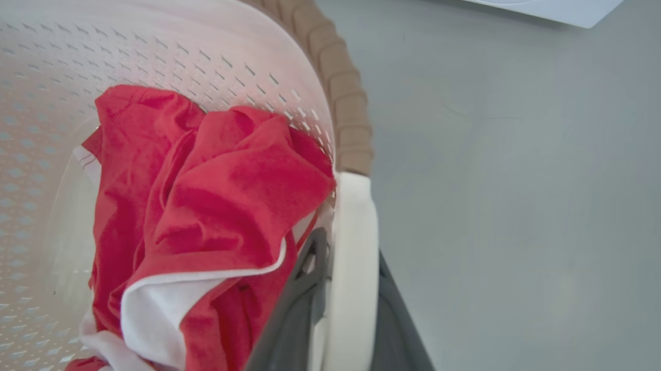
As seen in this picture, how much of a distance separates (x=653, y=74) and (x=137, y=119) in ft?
1.556

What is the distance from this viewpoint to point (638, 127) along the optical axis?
274 millimetres

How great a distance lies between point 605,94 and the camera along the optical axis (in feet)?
0.904

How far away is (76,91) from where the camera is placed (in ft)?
0.728

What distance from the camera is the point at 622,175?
0.278 meters

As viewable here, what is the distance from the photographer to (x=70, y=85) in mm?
217

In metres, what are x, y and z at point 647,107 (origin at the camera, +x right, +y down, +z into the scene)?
(0.318, -0.079, 0.272)

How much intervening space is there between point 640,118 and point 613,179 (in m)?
0.067

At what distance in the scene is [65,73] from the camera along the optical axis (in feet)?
0.674

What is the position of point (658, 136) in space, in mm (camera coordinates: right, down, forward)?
(330, -50, 272)

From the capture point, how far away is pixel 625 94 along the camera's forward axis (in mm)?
273

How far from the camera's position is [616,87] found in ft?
0.899

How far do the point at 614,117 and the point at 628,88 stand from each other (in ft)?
0.106

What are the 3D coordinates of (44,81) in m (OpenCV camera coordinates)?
(-0.211, -0.077, 0.207)

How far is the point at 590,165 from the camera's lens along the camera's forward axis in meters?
0.280
